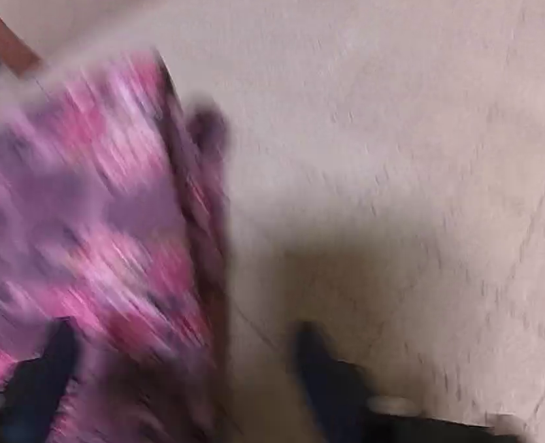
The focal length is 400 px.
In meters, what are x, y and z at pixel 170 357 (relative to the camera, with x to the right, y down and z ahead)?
(-0.035, 0.048, 0.134)

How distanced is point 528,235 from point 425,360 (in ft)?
0.18

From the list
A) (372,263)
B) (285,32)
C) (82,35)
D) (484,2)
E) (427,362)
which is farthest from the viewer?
(82,35)

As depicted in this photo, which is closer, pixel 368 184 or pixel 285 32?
pixel 368 184

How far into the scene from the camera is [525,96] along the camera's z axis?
0.471ft

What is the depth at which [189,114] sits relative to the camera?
0.762ft

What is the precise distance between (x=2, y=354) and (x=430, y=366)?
17.1 centimetres

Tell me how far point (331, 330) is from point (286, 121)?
104 millimetres

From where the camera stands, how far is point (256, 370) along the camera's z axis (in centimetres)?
14.5

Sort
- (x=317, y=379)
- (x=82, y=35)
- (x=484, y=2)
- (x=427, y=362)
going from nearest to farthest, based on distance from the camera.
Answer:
(x=317, y=379) < (x=427, y=362) < (x=484, y=2) < (x=82, y=35)

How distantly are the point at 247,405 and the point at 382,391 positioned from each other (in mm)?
50

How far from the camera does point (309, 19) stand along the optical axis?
226 mm

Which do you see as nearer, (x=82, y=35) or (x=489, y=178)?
(x=489, y=178)

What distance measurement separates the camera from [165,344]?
135 mm

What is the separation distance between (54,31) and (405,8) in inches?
16.67

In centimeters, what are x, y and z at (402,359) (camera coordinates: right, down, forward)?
(4.5, 4.5, 12.5)

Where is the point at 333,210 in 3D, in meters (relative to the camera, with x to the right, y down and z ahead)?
(0.025, -0.004, 0.162)

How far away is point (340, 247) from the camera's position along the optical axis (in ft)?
0.51

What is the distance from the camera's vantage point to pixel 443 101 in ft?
0.53

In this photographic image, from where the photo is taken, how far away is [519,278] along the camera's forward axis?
0.389ft

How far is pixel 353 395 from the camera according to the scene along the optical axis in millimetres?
80

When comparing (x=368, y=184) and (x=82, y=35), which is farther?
(x=82, y=35)

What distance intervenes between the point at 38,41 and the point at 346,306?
0.50m
